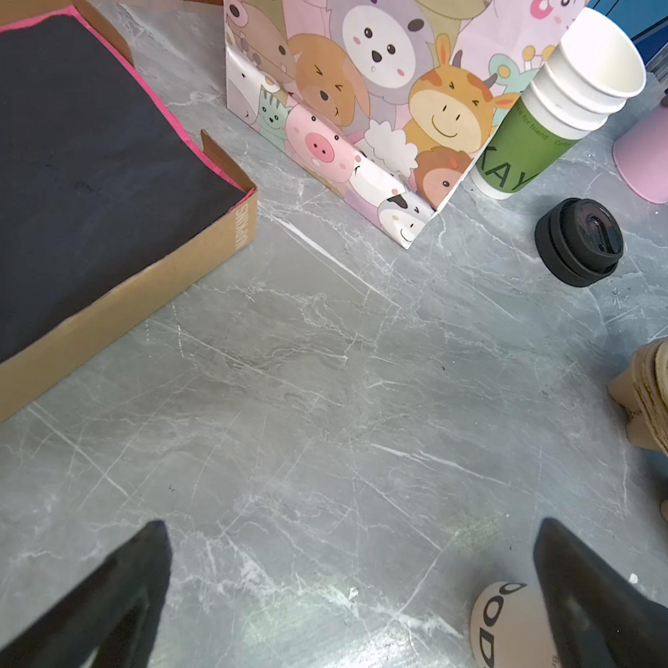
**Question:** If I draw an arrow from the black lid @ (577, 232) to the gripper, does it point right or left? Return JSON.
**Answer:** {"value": "left"}

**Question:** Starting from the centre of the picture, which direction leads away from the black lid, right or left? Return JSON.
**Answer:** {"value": "left"}

